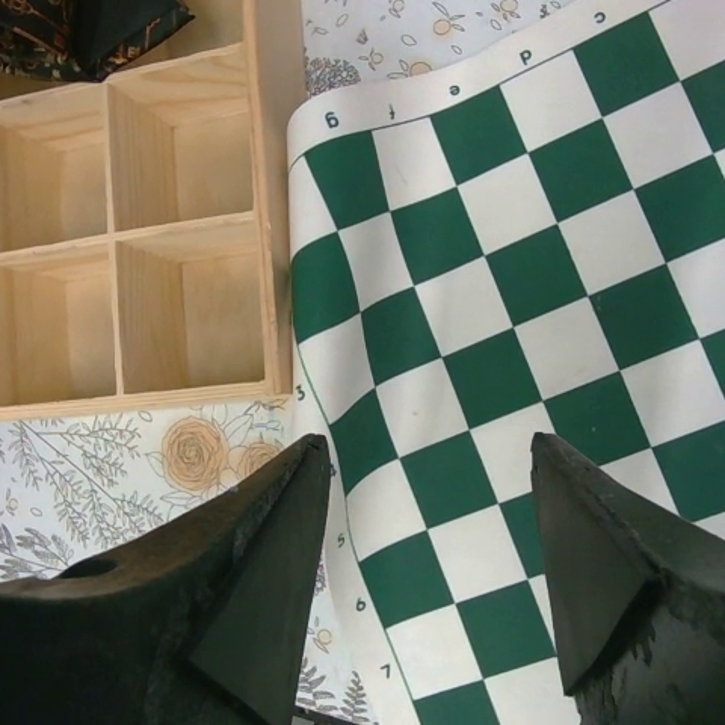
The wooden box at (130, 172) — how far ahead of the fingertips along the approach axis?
approximately 19.1 cm
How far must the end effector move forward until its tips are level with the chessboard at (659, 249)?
approximately 14.8 cm
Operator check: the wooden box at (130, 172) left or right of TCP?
left
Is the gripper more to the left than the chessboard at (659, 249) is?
yep
